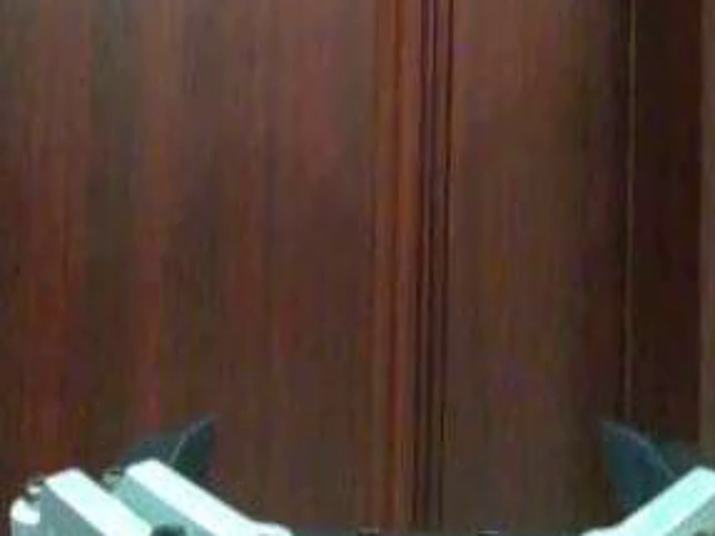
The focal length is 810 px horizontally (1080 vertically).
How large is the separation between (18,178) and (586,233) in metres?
0.347

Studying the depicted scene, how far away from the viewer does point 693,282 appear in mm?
419

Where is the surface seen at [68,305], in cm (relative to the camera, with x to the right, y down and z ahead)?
(-17.2, 1.6, 48.8)

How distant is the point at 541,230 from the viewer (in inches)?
19.70

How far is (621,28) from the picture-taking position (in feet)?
1.619

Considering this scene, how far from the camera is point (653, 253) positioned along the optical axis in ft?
1.516

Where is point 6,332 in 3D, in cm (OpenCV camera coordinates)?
(-20.8, 2.8, 48.6)

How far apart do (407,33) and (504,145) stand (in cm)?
8.0

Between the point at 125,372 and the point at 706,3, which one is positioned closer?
the point at 706,3

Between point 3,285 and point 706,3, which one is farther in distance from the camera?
point 3,285

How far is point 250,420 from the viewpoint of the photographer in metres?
0.497

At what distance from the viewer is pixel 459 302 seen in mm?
500

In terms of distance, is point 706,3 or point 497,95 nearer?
point 706,3

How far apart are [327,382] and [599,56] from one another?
0.749ft

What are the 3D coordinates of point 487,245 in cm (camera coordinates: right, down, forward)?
(8.1, -1.1, 50.0)

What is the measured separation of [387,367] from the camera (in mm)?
501

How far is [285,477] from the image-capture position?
0.500m

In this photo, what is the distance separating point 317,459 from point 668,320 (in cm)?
21.4

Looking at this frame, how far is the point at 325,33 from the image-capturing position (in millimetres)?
491

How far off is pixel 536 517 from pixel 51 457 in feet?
0.969

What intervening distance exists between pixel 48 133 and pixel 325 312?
0.185 m
